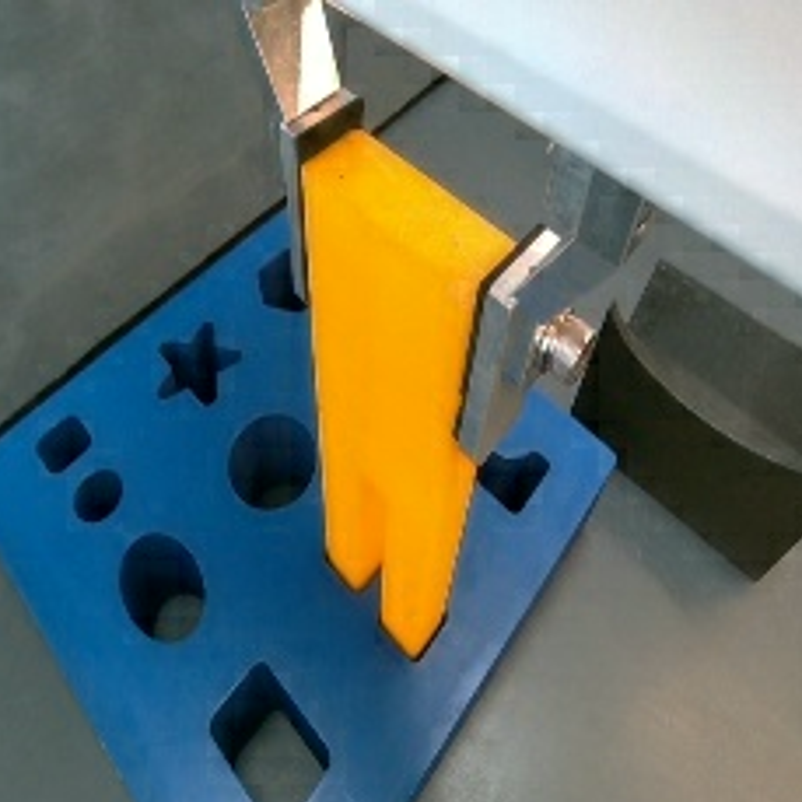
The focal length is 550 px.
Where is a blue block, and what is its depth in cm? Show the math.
Location: (117, 495)
Endpoints: (30, 413), (463, 711)
Span in pixels = √((463 − 30)² + (711 − 413)²) = 526 px
Physical span ≈ 23.6 cm
Distance = focal length × physical span ÷ span in pixels = 550 × 23.6 ÷ 526 = 24.7 cm
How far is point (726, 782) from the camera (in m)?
0.25
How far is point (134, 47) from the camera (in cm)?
35.8
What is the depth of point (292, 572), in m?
0.24
